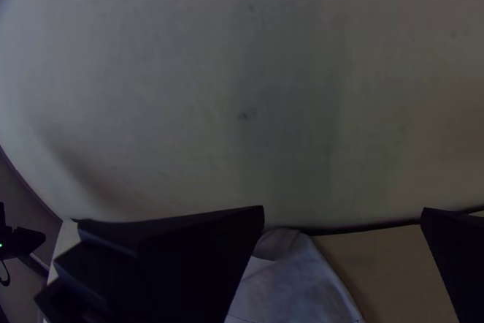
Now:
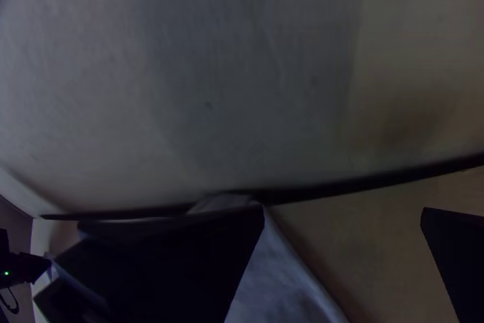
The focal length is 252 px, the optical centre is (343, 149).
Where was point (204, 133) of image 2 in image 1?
[291, 195]
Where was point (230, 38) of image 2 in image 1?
[318, 162]
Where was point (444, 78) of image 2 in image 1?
[404, 179]
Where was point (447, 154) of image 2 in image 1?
[412, 214]
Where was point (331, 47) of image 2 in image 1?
[356, 169]
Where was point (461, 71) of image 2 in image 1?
[411, 176]
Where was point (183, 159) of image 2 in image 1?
[270, 205]
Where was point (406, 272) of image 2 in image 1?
[385, 272]
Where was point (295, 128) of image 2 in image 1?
[336, 197]
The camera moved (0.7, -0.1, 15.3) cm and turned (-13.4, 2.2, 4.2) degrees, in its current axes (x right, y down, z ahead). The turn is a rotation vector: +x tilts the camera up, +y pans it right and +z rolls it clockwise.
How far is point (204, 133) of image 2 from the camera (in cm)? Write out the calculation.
In image 1: (291, 195)
Lens distortion: too large to triangulate
Depth by eye ≈ 11.9 cm
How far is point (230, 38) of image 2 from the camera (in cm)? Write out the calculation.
In image 1: (318, 162)
Lens distortion: too large to triangulate
Depth by eye ≈ 7.7 cm
